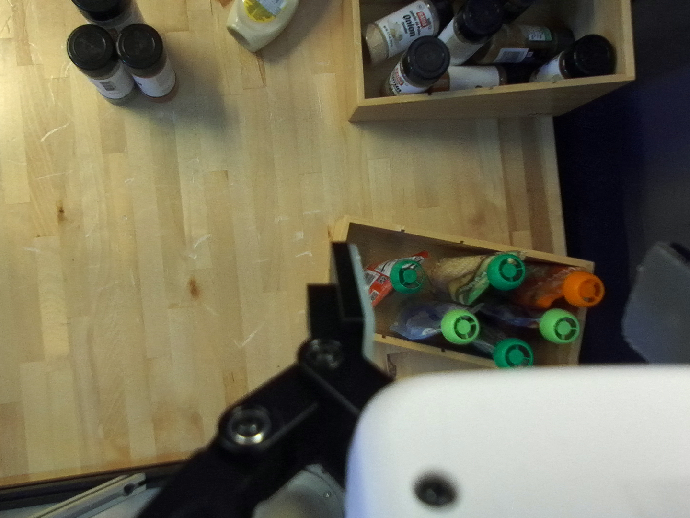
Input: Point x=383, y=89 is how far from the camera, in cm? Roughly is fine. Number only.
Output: 60
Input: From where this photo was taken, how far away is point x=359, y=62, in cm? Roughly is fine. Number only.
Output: 55
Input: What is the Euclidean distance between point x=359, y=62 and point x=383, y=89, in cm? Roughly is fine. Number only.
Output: 6
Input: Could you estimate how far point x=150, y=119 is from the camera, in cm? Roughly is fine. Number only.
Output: 57
